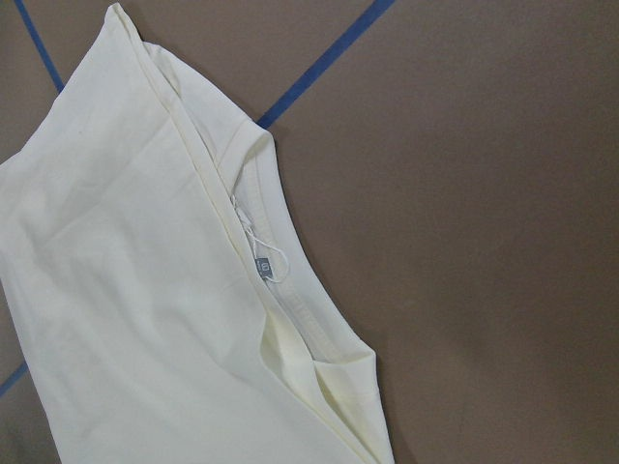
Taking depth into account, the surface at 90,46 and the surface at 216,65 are 15.5 centimeters apart.
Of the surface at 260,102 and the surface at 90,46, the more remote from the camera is the surface at 90,46.
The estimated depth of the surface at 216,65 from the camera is 34.2 centimeters.
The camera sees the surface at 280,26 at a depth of 31.4 centimeters.
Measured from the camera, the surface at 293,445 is 30.7 centimeters away.
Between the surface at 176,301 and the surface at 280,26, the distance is 22.5 centimeters.
